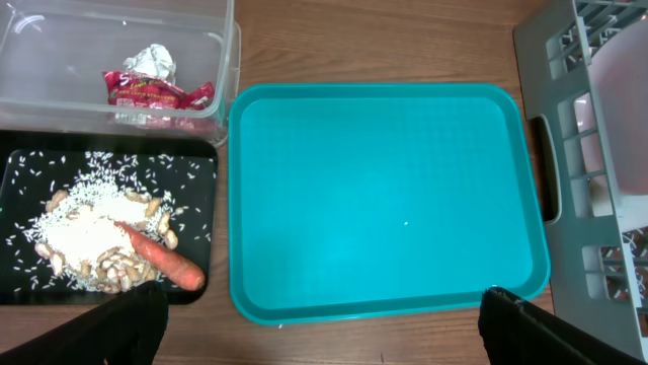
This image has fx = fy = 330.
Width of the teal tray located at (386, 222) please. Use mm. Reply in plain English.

The real-world width of the teal tray located at (386, 222) is close to 411 mm.

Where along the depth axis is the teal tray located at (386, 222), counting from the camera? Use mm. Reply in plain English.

In this image, the depth of the teal tray located at (386, 222) is roughly 430 mm.

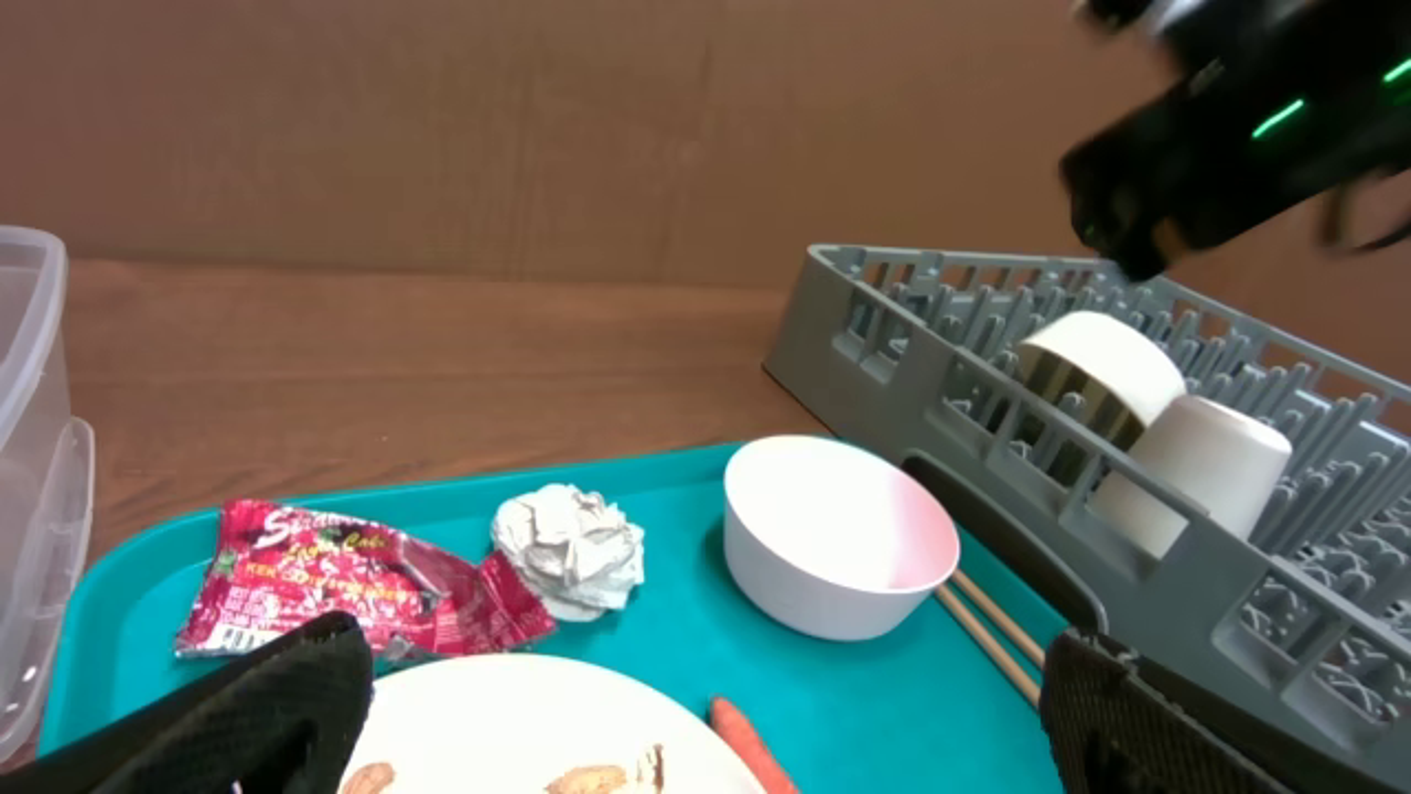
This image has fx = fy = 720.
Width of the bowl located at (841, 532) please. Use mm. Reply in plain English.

The real-world width of the bowl located at (841, 532) is close to 114 mm.

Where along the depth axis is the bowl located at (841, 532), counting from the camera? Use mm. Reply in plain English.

In this image, the depth of the bowl located at (841, 532) is roughly 376 mm.

